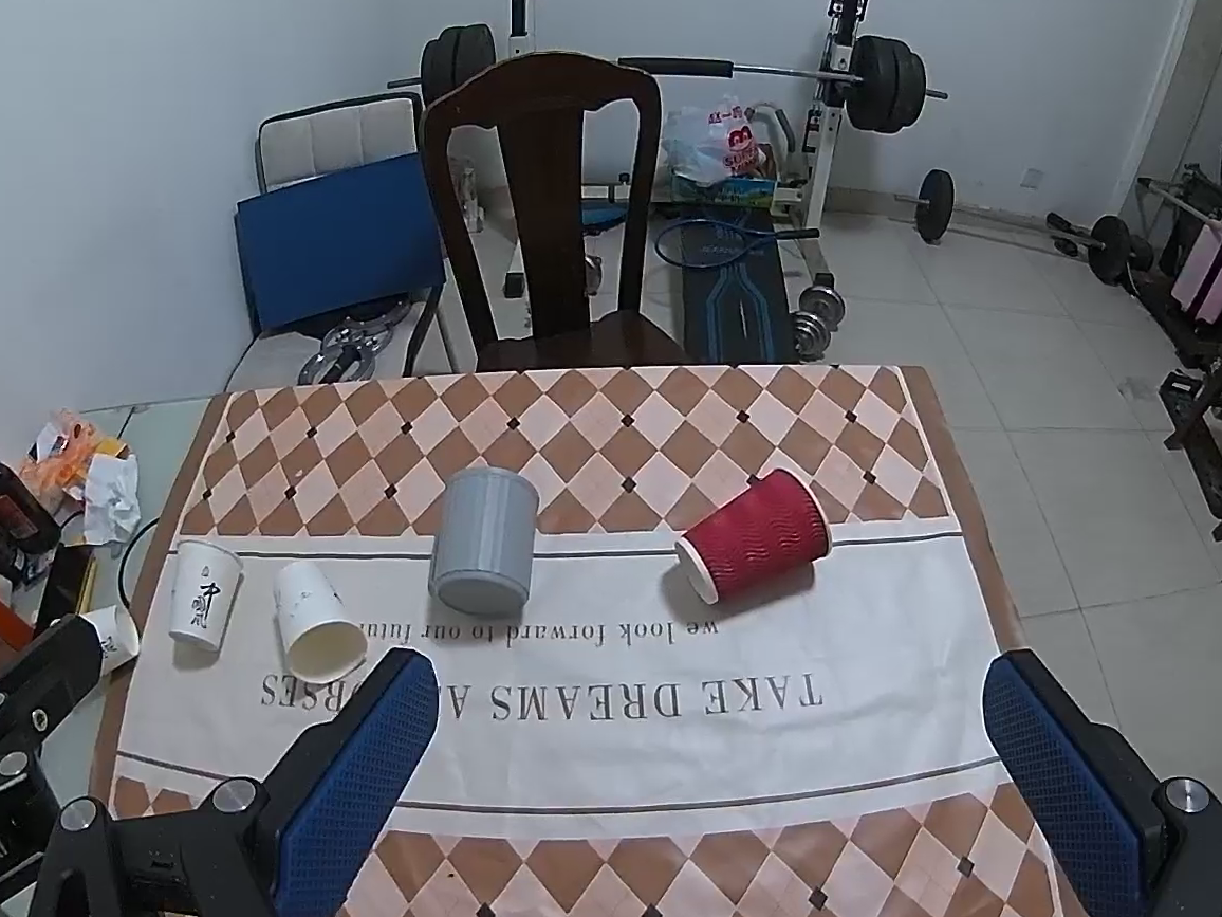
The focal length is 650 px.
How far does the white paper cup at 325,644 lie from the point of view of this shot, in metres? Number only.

0.452

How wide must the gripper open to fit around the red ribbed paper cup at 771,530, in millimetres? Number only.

71

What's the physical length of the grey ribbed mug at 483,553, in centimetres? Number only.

12.2

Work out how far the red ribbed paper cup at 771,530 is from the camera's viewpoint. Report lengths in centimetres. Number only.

51.8

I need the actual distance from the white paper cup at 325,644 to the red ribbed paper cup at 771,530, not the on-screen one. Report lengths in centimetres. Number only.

38.1

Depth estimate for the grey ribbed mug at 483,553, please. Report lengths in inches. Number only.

18.7

